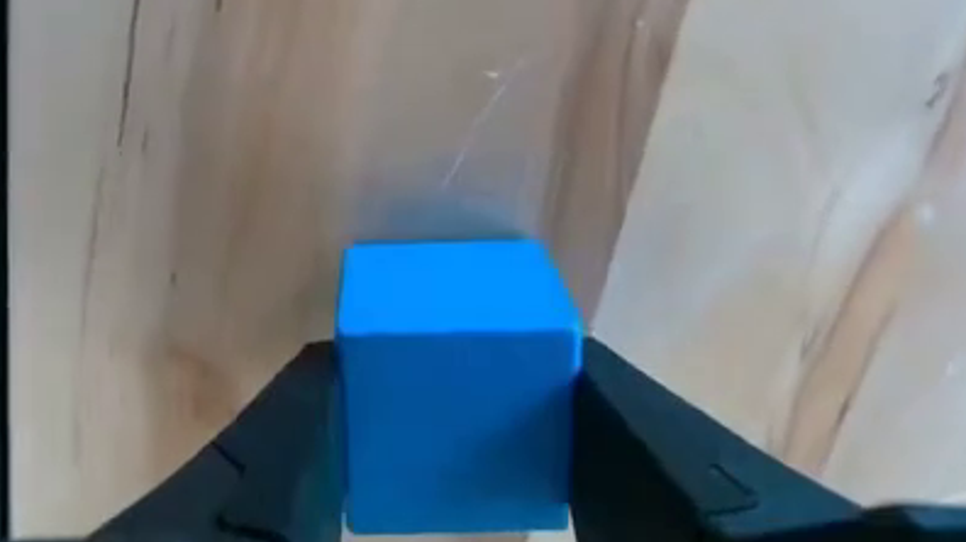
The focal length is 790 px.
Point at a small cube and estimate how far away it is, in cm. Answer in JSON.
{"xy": [459, 325], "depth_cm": 9.4}
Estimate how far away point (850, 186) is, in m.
0.116
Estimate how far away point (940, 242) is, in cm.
11.7
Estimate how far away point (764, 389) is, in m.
0.129
